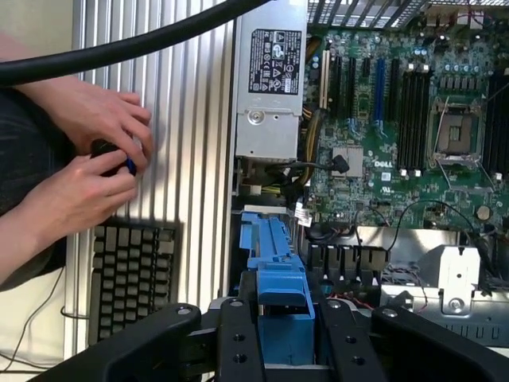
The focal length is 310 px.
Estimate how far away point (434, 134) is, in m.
0.458
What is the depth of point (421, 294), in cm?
39.0
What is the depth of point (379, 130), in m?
0.459
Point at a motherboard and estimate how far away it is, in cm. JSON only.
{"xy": [398, 119], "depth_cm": 45.9}
